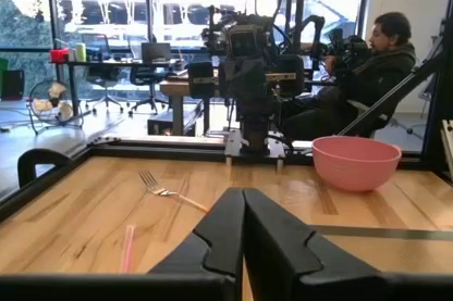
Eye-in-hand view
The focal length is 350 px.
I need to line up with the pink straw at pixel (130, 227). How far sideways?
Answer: 128 millimeters left.
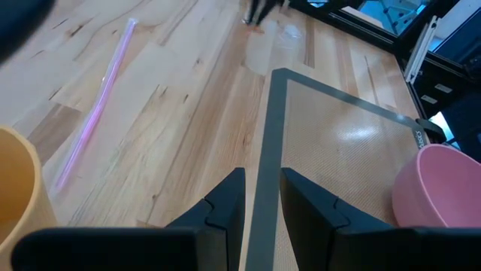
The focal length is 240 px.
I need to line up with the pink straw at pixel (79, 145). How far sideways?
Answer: 166 millimeters left.
